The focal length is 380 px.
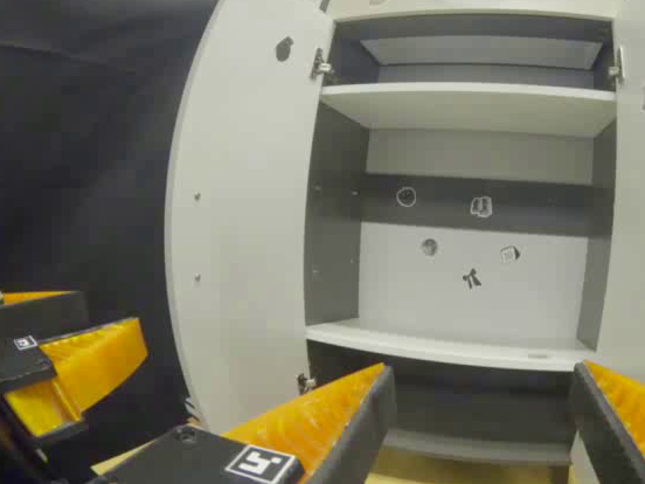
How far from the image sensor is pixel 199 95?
0.373 meters

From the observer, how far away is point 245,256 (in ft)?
1.619

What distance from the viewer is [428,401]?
2.227 feet

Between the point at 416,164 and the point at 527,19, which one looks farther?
the point at 416,164

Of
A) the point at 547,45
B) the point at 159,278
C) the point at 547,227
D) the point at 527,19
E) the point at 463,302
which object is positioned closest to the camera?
the point at 527,19

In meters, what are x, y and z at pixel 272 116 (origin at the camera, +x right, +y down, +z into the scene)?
(-0.081, -0.191, 0.496)

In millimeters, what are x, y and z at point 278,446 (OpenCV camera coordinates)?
(-20, 68, 99)

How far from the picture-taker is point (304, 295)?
25.88 inches

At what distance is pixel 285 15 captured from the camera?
0.450 metres

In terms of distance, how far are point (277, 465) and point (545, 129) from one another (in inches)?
29.97

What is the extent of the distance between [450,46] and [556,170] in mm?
371

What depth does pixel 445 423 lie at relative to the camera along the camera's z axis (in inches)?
23.30

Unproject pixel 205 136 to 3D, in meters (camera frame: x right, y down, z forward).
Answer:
(-0.144, -0.128, 0.399)

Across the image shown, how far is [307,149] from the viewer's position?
1.934 feet

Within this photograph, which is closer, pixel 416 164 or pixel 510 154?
pixel 510 154

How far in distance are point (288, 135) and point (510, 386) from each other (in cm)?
72.2

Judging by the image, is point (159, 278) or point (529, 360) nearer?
point (529, 360)

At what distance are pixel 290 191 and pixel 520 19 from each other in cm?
47.9

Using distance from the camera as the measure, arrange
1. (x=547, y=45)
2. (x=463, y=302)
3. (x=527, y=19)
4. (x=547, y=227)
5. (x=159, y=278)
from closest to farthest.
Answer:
(x=527, y=19), (x=547, y=45), (x=547, y=227), (x=463, y=302), (x=159, y=278)

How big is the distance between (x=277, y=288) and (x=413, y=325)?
1.295 ft

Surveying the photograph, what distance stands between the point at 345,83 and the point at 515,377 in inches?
30.54

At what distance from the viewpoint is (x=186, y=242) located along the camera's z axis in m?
0.401

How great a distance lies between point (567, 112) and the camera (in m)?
0.475
